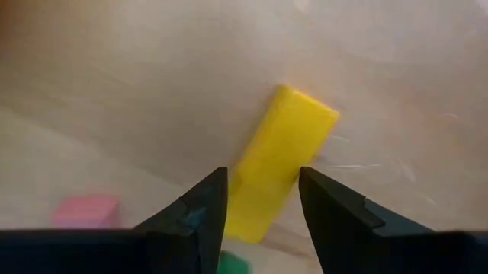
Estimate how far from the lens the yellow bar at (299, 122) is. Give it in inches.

In camera coordinates, the yellow bar at (299, 122) has a depth of 4.1 in.

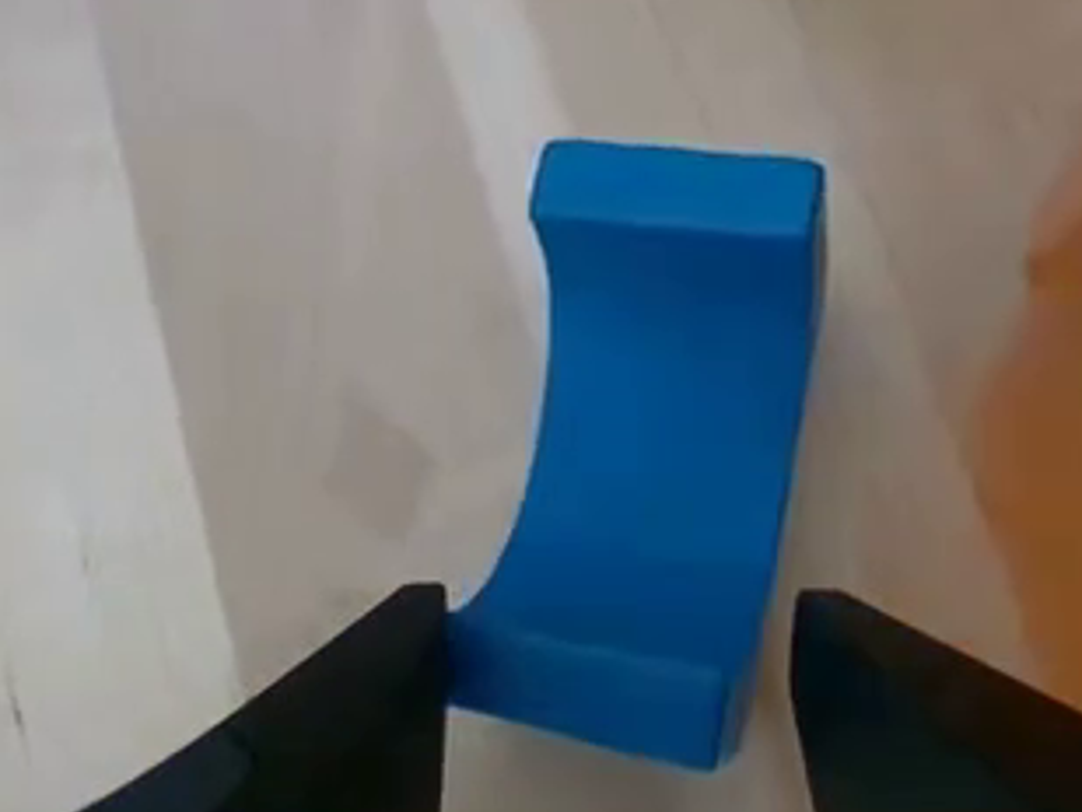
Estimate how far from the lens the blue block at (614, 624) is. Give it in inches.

In camera coordinates, the blue block at (614, 624) has a depth of 4.3 in.

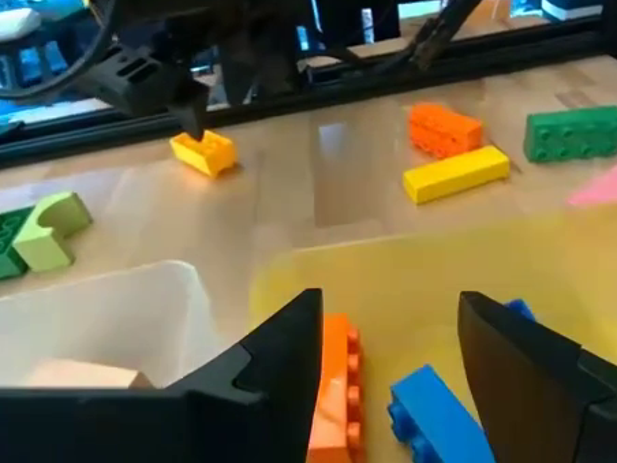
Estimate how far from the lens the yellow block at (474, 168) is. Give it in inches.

In camera coordinates, the yellow block at (474, 168) has a depth of 12.5 in.

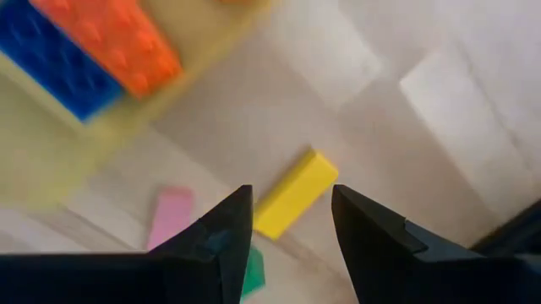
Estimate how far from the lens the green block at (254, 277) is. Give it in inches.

In camera coordinates, the green block at (254, 277) has a depth of 8.5 in.

